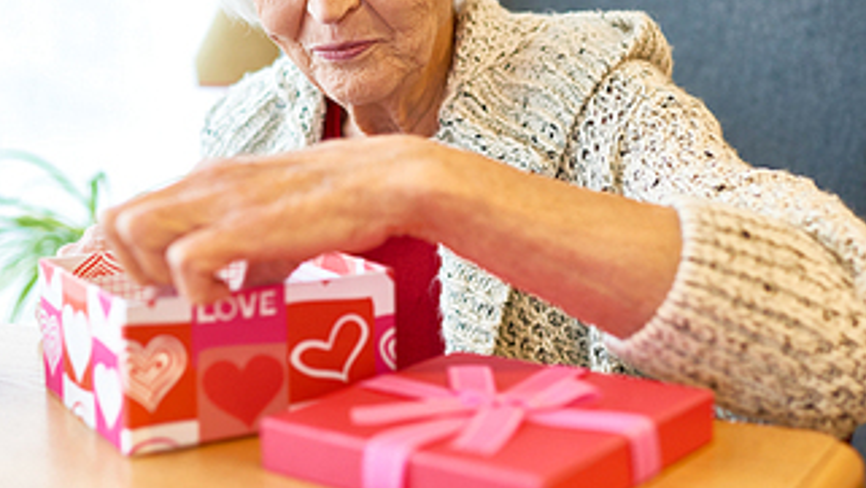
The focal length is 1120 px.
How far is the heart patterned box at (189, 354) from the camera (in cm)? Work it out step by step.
Edges: (41, 354), (397, 354)
True size ≈ 20.0 cm
Size in pixels = 397 - 41 = 356 px
Depth = focal length × true size / size in pixels = 1120 × 20.0 / 356 = 62.9 cm
